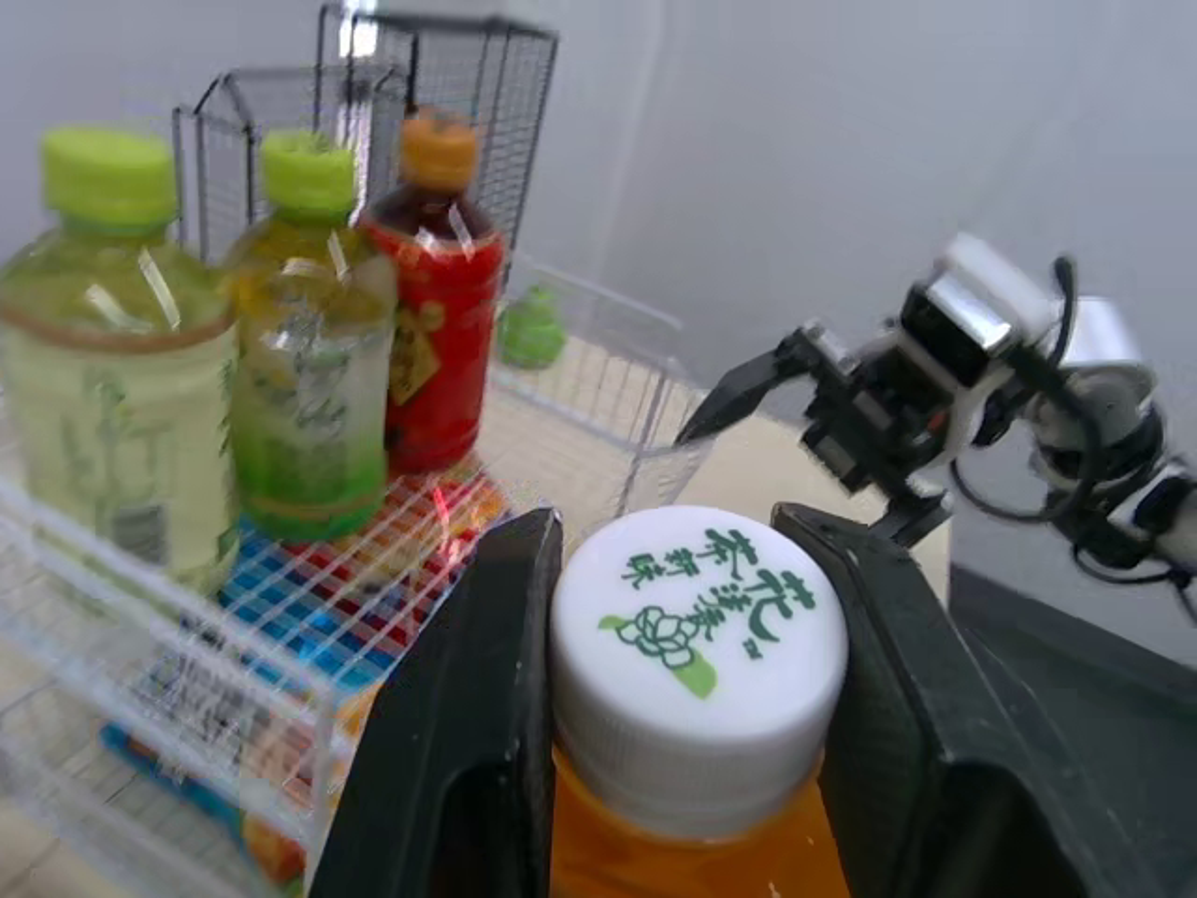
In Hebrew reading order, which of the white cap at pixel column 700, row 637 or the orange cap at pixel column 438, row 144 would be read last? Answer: the orange cap
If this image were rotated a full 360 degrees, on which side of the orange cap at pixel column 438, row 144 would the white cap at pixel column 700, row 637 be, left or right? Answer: right
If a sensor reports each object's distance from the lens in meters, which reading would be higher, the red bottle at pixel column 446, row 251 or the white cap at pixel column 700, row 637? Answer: the red bottle
